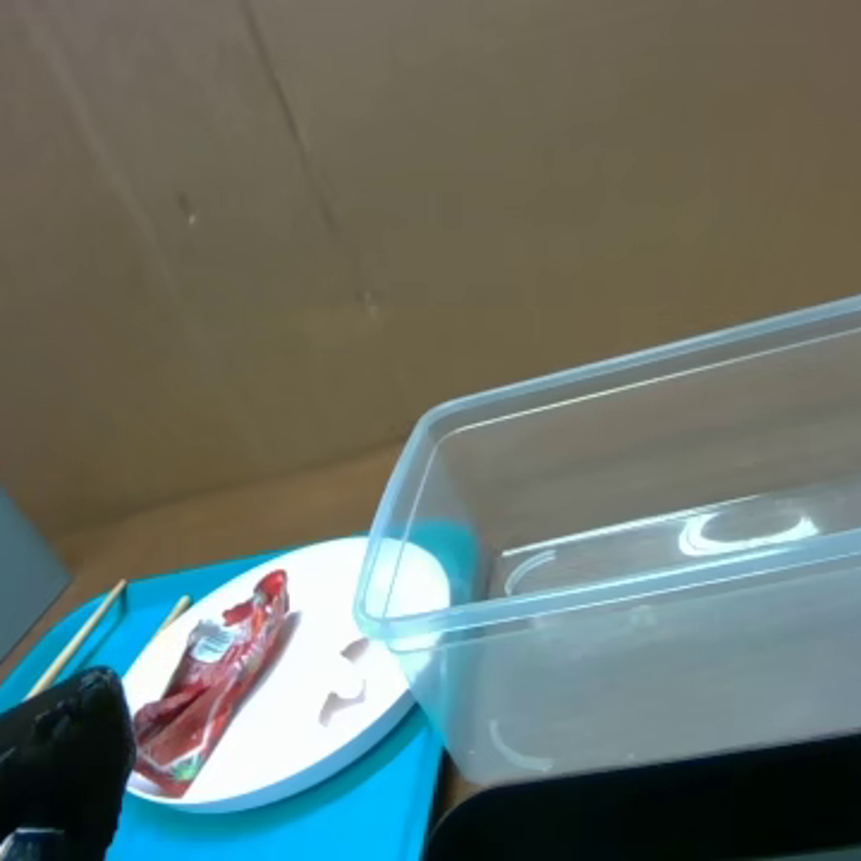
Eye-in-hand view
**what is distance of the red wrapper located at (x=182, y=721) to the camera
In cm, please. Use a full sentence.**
In this image, the depth of the red wrapper located at (x=182, y=721) is roughly 38.1 centimeters.

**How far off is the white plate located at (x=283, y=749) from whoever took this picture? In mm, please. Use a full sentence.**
Relative to the camera, the white plate located at (x=283, y=749) sits at a depth of 360 millimeters.

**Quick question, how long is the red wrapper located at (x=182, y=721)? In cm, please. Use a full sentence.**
The estimated length of the red wrapper located at (x=182, y=721) is 12.8 centimeters.

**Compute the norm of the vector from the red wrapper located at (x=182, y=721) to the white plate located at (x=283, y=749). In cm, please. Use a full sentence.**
The vector from the red wrapper located at (x=182, y=721) to the white plate located at (x=283, y=749) has a length of 6.0 centimeters.

